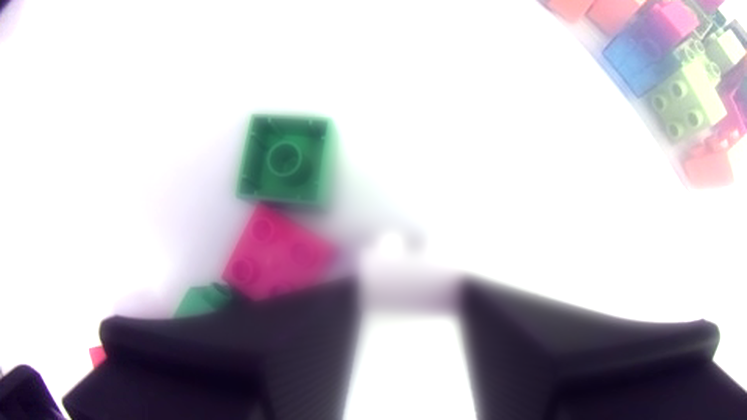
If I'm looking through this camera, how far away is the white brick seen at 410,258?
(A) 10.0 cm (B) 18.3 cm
A
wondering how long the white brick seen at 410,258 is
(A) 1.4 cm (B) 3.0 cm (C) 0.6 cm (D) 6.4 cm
B
